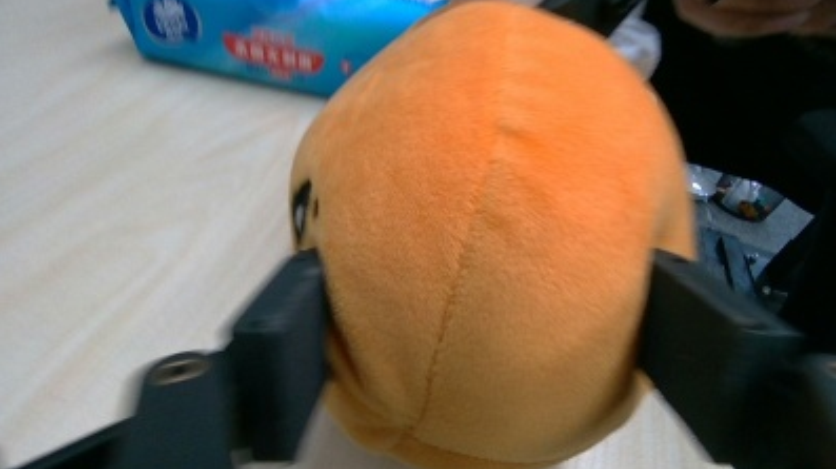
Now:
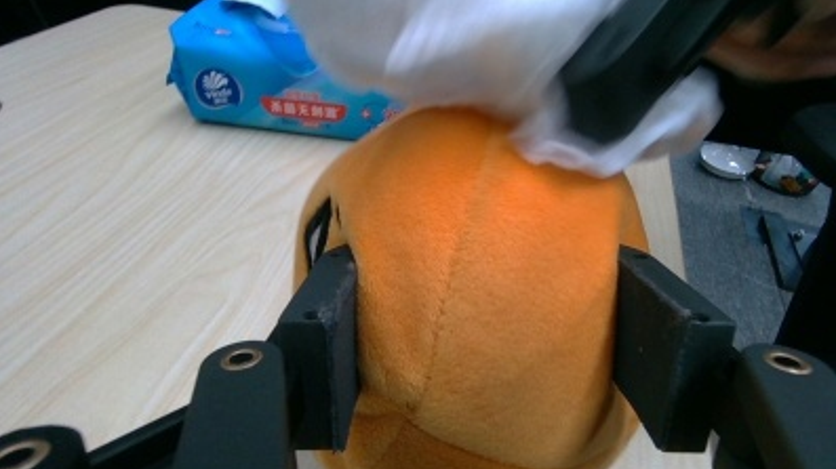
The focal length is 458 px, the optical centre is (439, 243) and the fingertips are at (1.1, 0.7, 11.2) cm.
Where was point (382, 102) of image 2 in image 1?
[365, 53]
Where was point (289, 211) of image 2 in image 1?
[247, 165]
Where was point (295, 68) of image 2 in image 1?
[267, 1]
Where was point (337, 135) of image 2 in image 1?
[311, 89]
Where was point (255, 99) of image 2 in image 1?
[216, 36]
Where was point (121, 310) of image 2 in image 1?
[10, 262]
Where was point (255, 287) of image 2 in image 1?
[195, 247]
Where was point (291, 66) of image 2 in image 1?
out of view
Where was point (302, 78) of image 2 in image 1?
[274, 14]
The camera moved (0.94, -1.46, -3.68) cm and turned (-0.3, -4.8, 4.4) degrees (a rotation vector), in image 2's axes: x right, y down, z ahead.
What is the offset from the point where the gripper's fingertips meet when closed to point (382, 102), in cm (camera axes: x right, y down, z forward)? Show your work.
In image 1: (365, 53)
Lens distortion: small
With the camera's turn undone = (365, 53) rotated by (0.3, 4.8, -4.4) degrees = (390, 57)
Disparity in y = 57 − 102 = -45 px
Pixels from centre = 57 − 243 = -186 px
Depth = (focal length × move down − pixels from centre × move ahead) / disparity = (458 × (-1.46) − (-186) × (-3.68)) / (-45) = (-668.68 − 684.48) / (-45) = -1353.16 / (-45) = 30.1 cm
Right of the camera = (x − centre x) × depth / focal length = (382 − 439) × 30.1 / 458 = -3.7 cm
Down from the camera = (y − centre y) × depth / focal length = (102 − 243) × 30.1 / 458 = -9.3 cm
Offset = (right, down, depth) − fingertips = (-3.7, -9.3, 30.1) − (1.1, 0.7, 11.2) = (-4.8, -10.0, 18.9) cm
Would closing now pinch that exact spot? no
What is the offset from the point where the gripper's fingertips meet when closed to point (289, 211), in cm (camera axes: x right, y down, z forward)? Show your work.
In image 1: (247, 165)
Lens distortion: small
With the camera's turn undone = (247, 165) rotated by (0.3, 4.8, -4.4) degrees = (285, 178)
Disparity in y = 178 − 211 = -33 px
Pixels from centre = 178 − 243 = -65 px
Depth = (focal length × move down − pixels from centre × move ahead) / disparity = (458 × (-1.46) − (-65) × (-3.68)) / (-33) = (-668.68 − 239.2) / (-33) = -907.88 / (-33) = 27.5 cm
Right of the camera = (x − centre x) × depth / focal length = (289 − 439) × 27.5 / 458 = -9.0 cm
Down from the camera = (y − centre y) × depth / focal length = (211 − 243) × 27.5 / 458 = -1.9 cm
Offset = (right, down, depth) − fingertips = (-9.0, -1.9, 27.5) − (1.1, 0.7, 11.2) = (-10.1, -2.6, 16.3) cm
Would closing now pinch that exact spot? no
